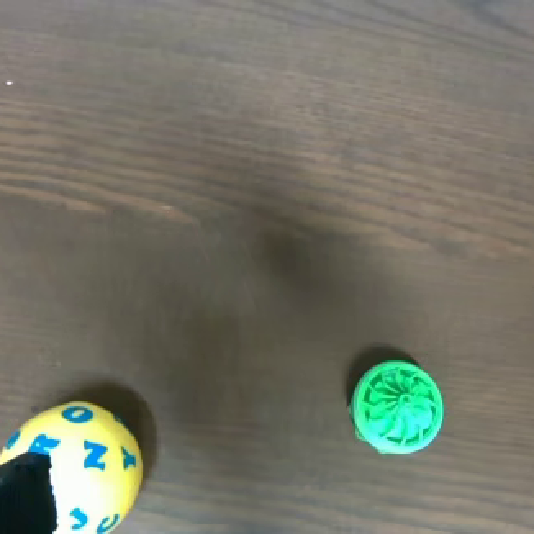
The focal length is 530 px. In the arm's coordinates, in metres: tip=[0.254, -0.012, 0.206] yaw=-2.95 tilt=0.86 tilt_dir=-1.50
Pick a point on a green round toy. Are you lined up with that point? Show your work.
Green round toy: at (397, 400)
Going straight down, the gripper lands at: (240, 504)
Offset right in the picture ≈ 0.084 m
Offset up in the picture ≈ 0.055 m
Picture right, in the arm's axes = (cos(yaw), sin(yaw)) = (cos(-2.95), sin(-2.95)) = (-0.982, -0.190)
Picture up, in the arm's axes = (-sin(yaw), cos(yaw)) = (0.190, -0.982)
Move = offset right · picture right + offset up · picture up = 0.084 · (-0.982, -0.190) + 0.055 · (0.190, -0.982) = (-0.072, -0.070) m
Target = tip + move = (0.254, -0.012) + (-0.072, -0.070) = (0.182, -0.082) m
Distance to move = √((-0.072)² + (-0.070)²) = 0.100 m
Lined up (within 0.02 m)? 0.100 ≥ 0.02, so no
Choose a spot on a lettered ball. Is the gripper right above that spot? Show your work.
Lettered ball: at (76, 433)
Going straight down, the gripper lands at: (240, 504)
Offset right in the picture ≈ -0.078 m
Offset up in the picture ≈ 0.028 m
Picture right, in the arm's axes = (cos(yaw), sin(yaw)) = (cos(-2.95), sin(-2.95)) = (-0.982, -0.190)
Picture up, in the arm's axes = (-sin(yaw), cos(yaw)) = (0.190, -0.982)
Move = offset right · picture right + offset up · picture up = -0.078 · (-0.982, -0.190) + 0.028 · (0.190, -0.982) = (0.082, -0.013) m
Target = tip + move = (0.254, -0.012) + (0.082, -0.013) = (0.336, -0.025) m
Distance to move = √(0.082² + (-0.013)²) = 0.083 m
Lined up (within 0.02 m)? 0.083 ≥ 0.02, so no
